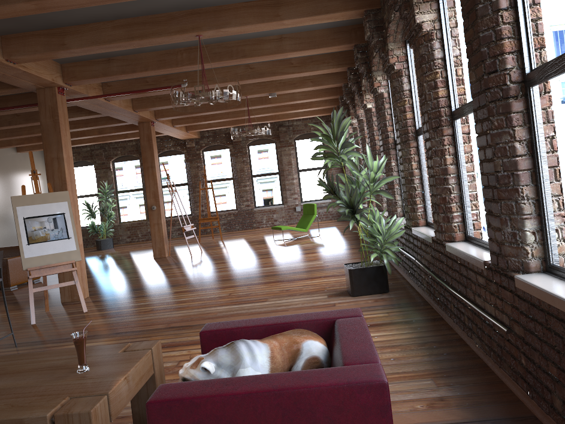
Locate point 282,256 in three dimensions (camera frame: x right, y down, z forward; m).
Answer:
(0.00, 0.82, 9.81)

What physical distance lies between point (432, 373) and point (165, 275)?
6.48m

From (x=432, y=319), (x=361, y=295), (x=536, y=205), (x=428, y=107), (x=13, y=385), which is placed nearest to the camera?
(x=13, y=385)

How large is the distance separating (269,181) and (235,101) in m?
10.5

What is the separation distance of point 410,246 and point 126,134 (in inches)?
430

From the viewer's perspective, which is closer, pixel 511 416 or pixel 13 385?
pixel 13 385

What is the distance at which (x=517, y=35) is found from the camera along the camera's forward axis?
2.75 metres

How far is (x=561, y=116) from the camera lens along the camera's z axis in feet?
7.99

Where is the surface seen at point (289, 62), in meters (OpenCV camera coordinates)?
(0.12, -2.48, 8.73)

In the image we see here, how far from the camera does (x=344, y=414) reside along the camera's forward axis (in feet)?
6.15

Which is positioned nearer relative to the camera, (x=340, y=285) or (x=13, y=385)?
(x=13, y=385)

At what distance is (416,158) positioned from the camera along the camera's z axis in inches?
224

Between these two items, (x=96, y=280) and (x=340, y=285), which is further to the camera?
(x=96, y=280)

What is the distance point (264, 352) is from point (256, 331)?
1.24ft

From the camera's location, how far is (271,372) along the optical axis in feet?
7.84

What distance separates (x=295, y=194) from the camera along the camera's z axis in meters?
16.6

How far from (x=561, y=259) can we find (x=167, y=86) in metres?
6.78

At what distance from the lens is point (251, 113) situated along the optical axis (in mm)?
13200

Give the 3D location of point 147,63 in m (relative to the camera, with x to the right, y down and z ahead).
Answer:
(-1.90, -2.09, 7.40)

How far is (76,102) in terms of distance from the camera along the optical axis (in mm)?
8780

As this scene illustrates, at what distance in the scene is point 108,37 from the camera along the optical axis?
594 cm

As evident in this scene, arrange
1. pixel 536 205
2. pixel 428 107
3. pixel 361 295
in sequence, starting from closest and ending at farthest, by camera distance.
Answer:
pixel 536 205
pixel 428 107
pixel 361 295

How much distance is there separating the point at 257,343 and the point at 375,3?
4.54 metres
